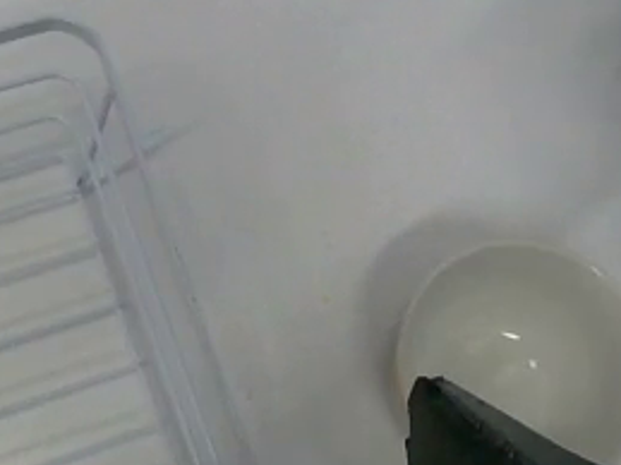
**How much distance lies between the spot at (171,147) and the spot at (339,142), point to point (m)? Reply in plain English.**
distance from the spot at (171,147) to the spot at (339,142) is roughly 0.087m

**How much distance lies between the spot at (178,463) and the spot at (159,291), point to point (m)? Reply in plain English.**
distance from the spot at (178,463) to the spot at (159,291) is roughly 0.083m

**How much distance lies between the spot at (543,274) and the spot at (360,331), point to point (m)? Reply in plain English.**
distance from the spot at (543,274) to the spot at (360,331) is roughly 0.089m

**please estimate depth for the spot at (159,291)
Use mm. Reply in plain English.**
The camera is separated from the spot at (159,291) by 451mm.

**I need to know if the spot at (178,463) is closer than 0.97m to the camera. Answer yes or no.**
yes

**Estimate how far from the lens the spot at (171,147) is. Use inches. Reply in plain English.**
The depth of the spot at (171,147) is 18.7in.

